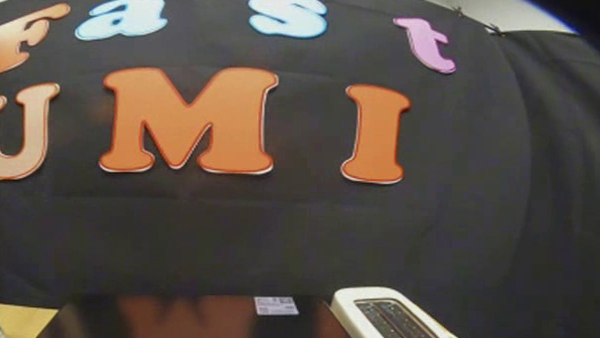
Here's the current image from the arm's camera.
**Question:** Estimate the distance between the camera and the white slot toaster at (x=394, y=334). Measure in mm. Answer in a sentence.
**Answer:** The depth at the white slot toaster at (x=394, y=334) is 398 mm.

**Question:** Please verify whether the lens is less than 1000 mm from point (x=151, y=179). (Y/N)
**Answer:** Y

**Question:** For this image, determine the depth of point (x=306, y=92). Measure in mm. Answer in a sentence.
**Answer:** The range from the camera to point (x=306, y=92) is 686 mm.

